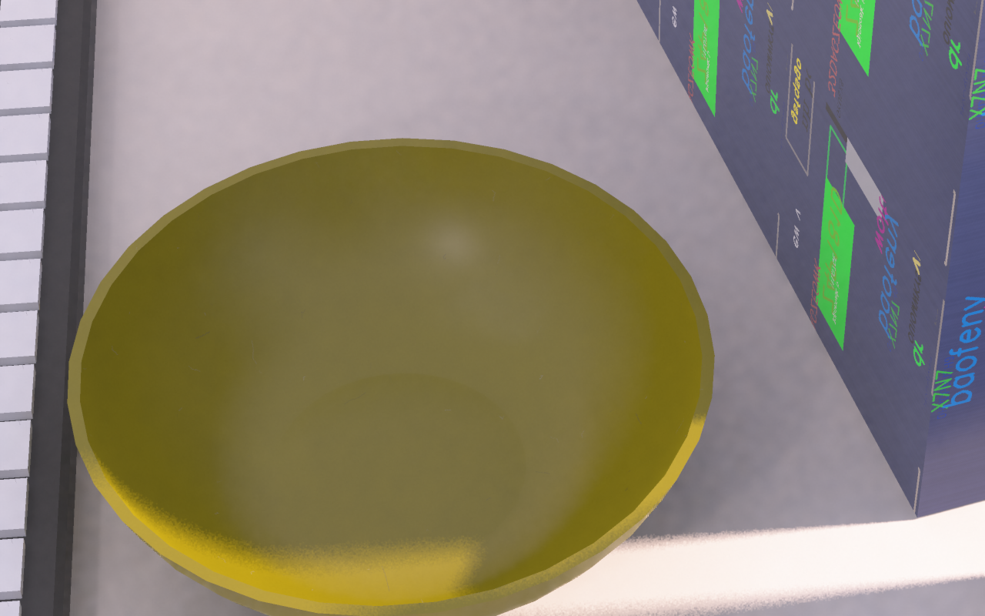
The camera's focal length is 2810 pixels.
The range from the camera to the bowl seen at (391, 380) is 0.725 m.
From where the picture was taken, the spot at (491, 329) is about 0.730 m away.
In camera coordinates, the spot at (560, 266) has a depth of 0.723 m.
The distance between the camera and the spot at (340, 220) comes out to 0.733 m.
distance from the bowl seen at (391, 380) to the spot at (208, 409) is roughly 0.048 m
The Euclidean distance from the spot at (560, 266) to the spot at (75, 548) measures 0.143 m.
